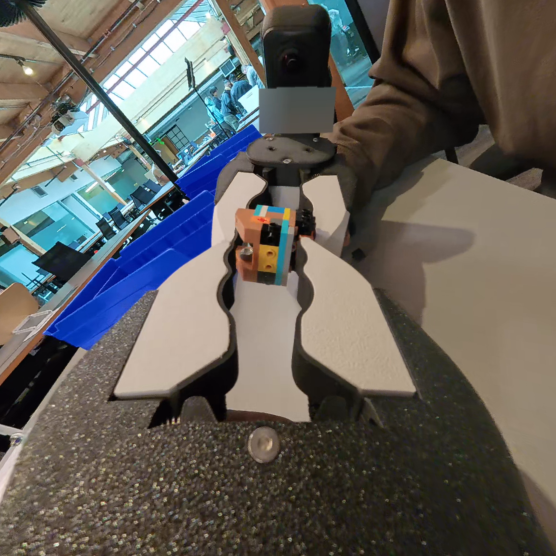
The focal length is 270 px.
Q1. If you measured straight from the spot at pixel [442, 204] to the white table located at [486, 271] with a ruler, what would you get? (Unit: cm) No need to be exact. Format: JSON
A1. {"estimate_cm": 10}

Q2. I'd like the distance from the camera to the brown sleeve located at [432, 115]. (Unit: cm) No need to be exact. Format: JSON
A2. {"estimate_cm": 30}

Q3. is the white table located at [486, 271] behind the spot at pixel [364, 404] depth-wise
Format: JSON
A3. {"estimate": true}

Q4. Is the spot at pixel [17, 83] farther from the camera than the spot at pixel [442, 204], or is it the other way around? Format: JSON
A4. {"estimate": "spot at pixel [17, 83]"}

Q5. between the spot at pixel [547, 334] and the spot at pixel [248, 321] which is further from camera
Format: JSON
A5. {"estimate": "spot at pixel [248, 321]"}

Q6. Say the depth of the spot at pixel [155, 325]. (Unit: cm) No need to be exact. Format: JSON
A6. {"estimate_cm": 8}

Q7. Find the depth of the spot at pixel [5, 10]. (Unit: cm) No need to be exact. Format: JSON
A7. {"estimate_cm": 106}

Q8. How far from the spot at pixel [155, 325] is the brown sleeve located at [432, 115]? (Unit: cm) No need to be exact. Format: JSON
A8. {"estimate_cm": 37}

